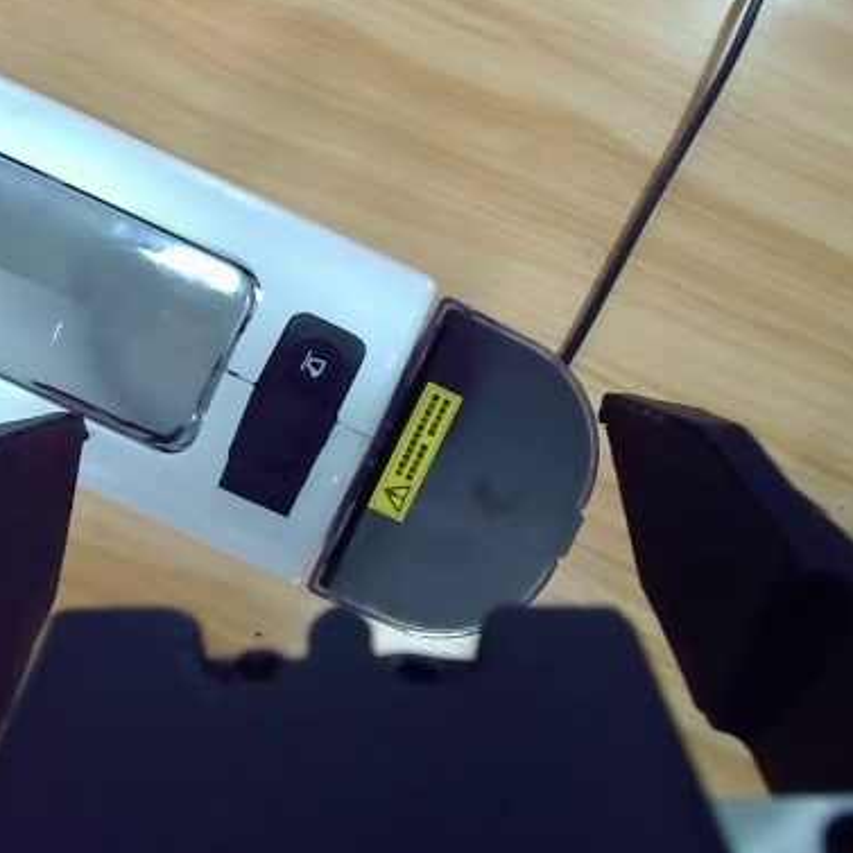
For a two-finger grasp, how wide is the black button? Answer: About 2.1 cm.
Need depth of the black button from the camera. Answer: About 16.2 cm.
real length of the black button? Answer: About 4.7 cm.
